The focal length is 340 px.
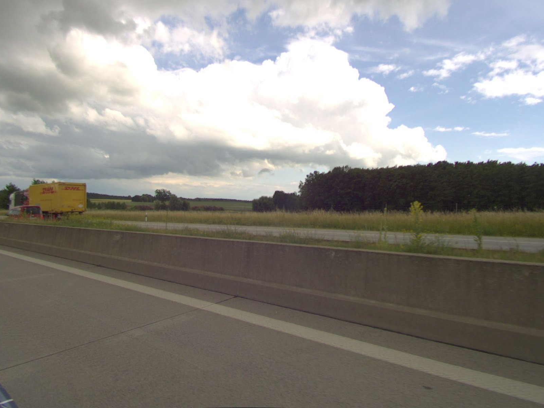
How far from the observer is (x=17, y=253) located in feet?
35.4

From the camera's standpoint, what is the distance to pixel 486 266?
374 cm

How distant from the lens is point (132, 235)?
7705 millimetres

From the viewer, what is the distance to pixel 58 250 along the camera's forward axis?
9.96 metres

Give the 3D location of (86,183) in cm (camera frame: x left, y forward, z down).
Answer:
(1669, 2945, -179)

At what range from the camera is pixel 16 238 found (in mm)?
12430

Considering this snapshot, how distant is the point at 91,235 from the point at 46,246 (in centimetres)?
303

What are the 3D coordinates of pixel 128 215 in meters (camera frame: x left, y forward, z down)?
(22.12, 50.67, 1.69)

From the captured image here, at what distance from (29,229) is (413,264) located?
13.0 meters

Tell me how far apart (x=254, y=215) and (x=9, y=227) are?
24439 mm

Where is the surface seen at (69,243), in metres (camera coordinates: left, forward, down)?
(5.97, 9.61, 1.13)

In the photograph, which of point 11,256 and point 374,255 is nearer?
point 374,255

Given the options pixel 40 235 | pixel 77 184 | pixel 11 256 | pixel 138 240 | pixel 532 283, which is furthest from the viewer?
pixel 77 184

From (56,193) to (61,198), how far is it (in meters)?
1.08

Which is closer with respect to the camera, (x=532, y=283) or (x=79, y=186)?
(x=532, y=283)

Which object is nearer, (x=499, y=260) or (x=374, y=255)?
(x=499, y=260)

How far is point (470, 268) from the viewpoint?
378cm

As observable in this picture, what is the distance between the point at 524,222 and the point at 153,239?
77.3ft

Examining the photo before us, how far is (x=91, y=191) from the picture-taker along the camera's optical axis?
29.9m

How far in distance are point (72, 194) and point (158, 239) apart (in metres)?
26.2

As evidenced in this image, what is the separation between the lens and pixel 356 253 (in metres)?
4.54

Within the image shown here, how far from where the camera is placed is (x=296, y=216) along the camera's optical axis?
103ft

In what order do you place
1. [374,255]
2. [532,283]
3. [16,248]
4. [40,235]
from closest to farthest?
[532,283] < [374,255] < [40,235] < [16,248]
